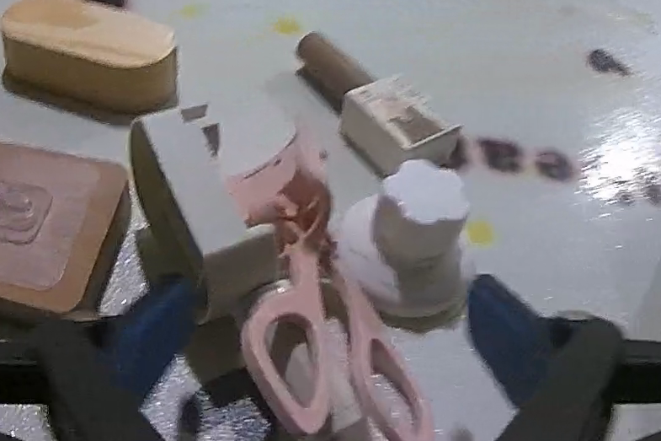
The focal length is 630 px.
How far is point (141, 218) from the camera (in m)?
0.215
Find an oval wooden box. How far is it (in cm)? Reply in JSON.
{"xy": [87, 51], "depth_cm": 24.2}
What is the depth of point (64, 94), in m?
0.253
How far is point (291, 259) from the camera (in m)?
0.167
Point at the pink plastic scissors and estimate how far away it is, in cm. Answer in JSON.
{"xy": [306, 296], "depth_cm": 16.2}
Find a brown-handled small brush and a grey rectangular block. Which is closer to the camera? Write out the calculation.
Brown-handled small brush: pixel (375, 97), depth ≈ 25.1 cm
Grey rectangular block: pixel (196, 189), depth ≈ 16.3 cm
Comparison: 16.3 < 25.1
Answer: grey rectangular block
